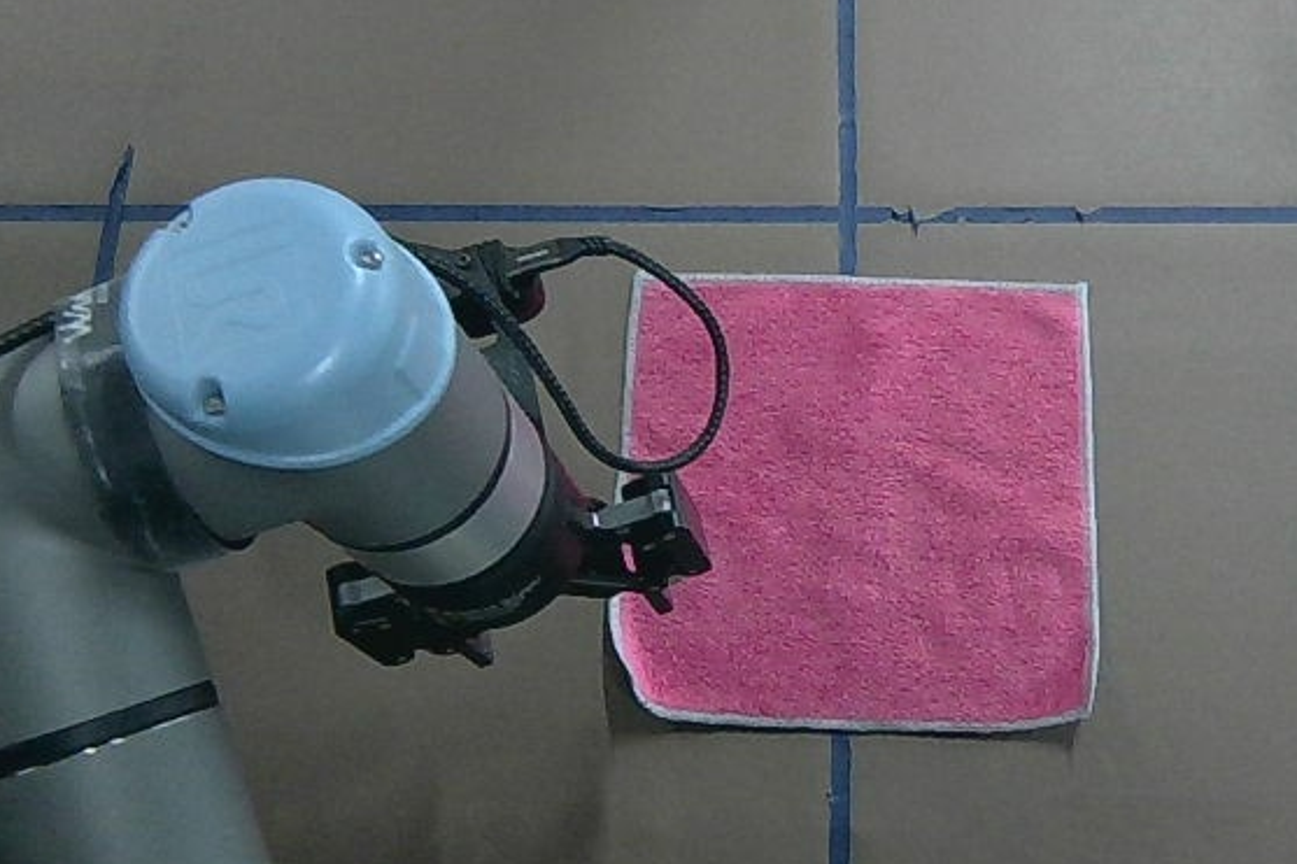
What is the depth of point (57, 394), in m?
0.44
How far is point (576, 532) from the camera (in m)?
0.60
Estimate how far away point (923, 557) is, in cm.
82.7
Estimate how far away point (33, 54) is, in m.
0.93
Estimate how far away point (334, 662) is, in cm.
80.8
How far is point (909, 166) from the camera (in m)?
0.91
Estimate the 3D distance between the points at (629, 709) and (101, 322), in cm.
40.0
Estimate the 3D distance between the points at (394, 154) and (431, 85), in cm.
5.2
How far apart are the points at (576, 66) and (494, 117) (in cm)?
5.5
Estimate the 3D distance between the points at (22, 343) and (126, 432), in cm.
4.9
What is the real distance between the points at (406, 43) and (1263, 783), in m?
0.62
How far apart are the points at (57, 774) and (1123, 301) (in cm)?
59.0
